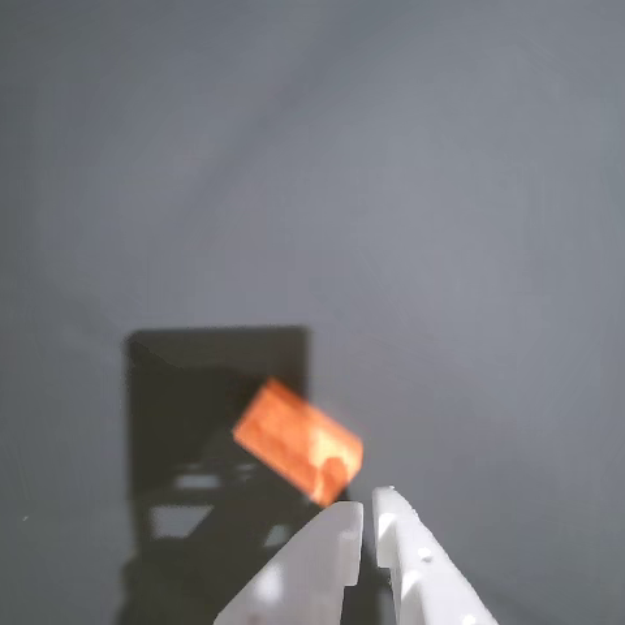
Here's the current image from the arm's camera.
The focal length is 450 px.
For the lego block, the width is 2.2 centimeters.
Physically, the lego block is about 3.7 centimeters in length.
